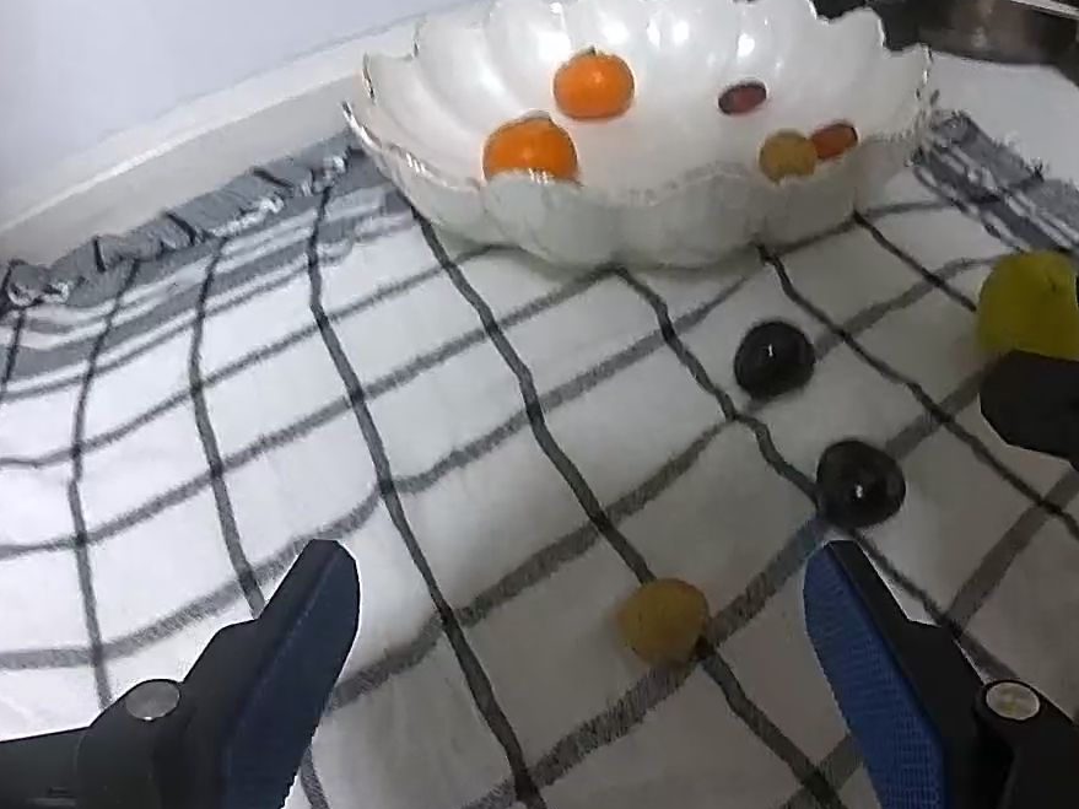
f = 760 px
closest to lens, the checked cloth or the small yellow fruit	The small yellow fruit
the small yellow fruit width (real)	0.024 meters
